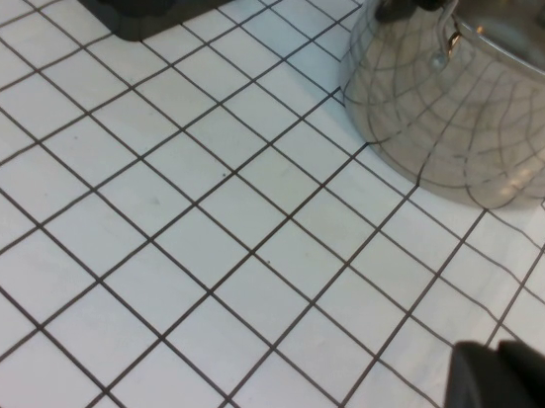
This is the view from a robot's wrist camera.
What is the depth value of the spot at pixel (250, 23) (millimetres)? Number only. 486
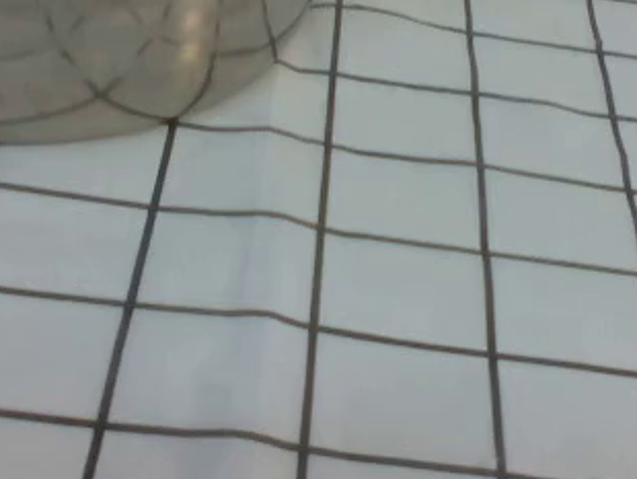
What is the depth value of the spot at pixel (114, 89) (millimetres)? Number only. 358
